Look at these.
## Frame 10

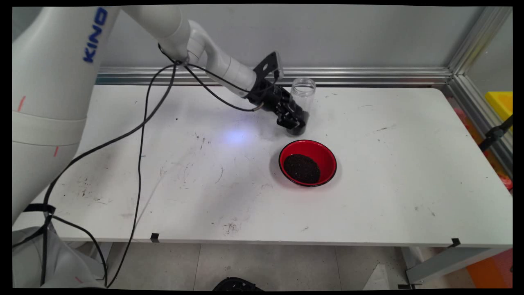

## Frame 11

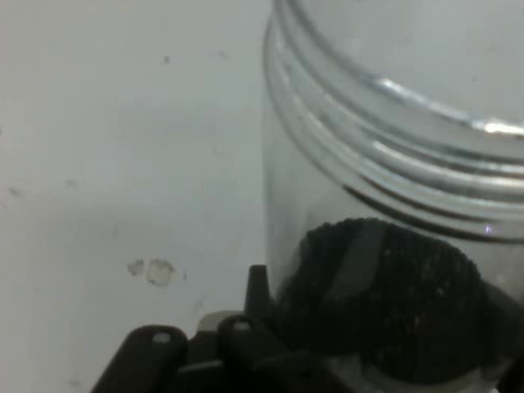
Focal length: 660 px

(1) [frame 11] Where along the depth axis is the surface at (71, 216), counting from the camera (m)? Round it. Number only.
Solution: 0.31
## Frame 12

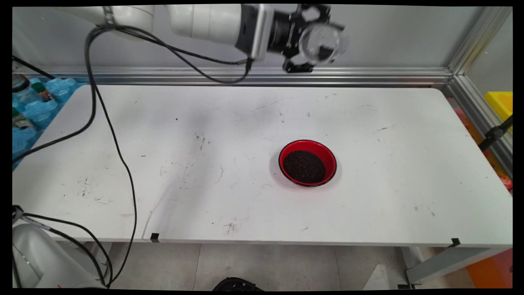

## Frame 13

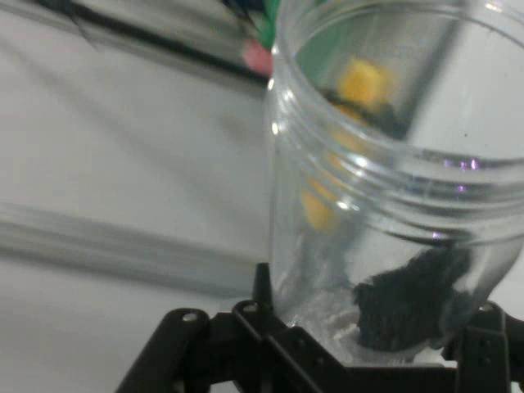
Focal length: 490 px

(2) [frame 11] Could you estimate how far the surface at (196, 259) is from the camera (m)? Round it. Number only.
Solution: 0.29
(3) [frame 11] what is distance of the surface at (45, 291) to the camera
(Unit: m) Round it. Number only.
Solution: 0.29
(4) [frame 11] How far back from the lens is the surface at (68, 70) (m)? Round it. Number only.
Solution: 0.36
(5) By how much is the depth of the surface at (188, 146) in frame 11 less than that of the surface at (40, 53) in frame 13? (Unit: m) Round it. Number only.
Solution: 1.34
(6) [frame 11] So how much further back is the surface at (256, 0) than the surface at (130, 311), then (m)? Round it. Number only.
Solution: 0.10
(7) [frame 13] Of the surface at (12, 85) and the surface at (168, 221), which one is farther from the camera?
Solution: surface at (12, 85)
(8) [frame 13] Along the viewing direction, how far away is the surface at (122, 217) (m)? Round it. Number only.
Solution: 1.11
